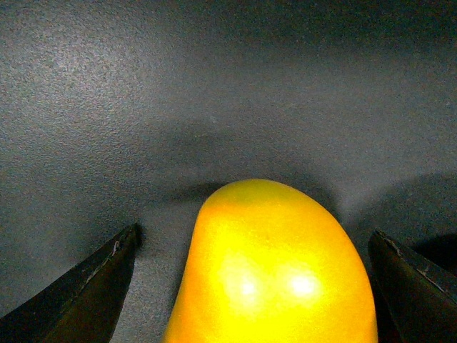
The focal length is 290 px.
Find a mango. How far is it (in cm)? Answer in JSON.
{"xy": [271, 279], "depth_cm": 6.5}
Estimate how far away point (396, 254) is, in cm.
8.5
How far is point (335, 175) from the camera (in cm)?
10.6
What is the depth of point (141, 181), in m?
0.098
